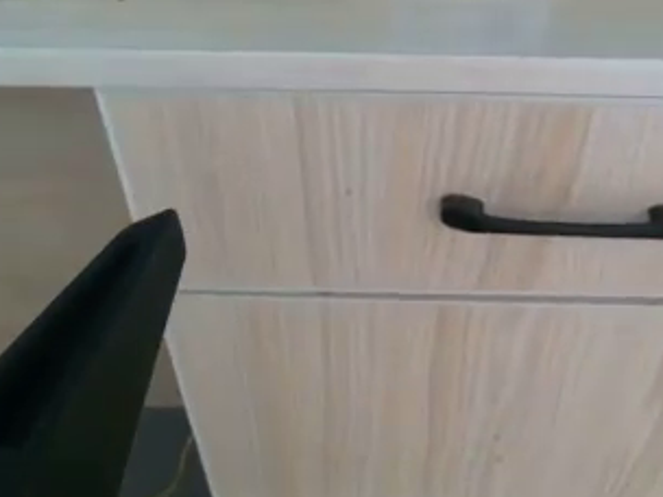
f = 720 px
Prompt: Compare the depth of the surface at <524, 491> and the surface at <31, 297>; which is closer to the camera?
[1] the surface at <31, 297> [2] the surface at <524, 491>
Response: [2]

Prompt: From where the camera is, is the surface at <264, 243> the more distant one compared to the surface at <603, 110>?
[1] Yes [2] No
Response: [1]

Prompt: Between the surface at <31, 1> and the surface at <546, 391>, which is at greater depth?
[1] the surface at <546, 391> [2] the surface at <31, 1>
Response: [1]

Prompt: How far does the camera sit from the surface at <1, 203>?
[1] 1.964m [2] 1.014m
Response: [2]

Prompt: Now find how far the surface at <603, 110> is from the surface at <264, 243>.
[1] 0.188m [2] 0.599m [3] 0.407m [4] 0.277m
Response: [1]

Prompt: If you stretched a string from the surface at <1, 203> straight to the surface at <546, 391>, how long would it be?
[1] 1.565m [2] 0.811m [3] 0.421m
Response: [2]

